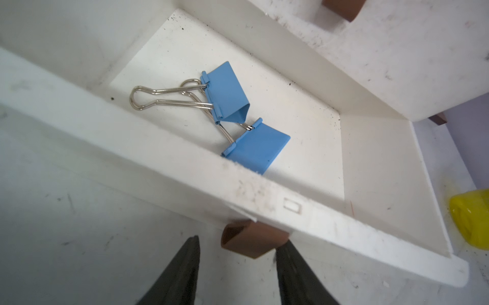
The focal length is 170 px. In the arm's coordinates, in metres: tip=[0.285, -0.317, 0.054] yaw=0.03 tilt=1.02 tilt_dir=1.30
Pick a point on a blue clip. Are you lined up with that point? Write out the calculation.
Blue clip: pixel (225, 93)
Going straight down, the gripper lands at: (241, 246)
Offset right in the picture ≈ -0.014 m
Offset up in the picture ≈ 0.101 m
Picture right, in the arm's axes = (cos(yaw), sin(yaw)) = (cos(0.03), sin(0.03)) = (1.000, 0.030)
Picture up, in the arm's axes = (-sin(yaw), cos(yaw)) = (-0.030, 1.000)
Move = offset right × picture right + offset up × picture up = -0.014 × (1.000, 0.030) + 0.101 × (-0.030, 1.000) = (-0.017, 0.101) m
Target = tip + move = (0.285, -0.317) + (-0.017, 0.101) = (0.268, -0.216) m
Distance to move = √((-0.017)² + 0.101²) = 0.102 m
Lined up (within 0.02 m)? 0.102 ≥ 0.02, so no
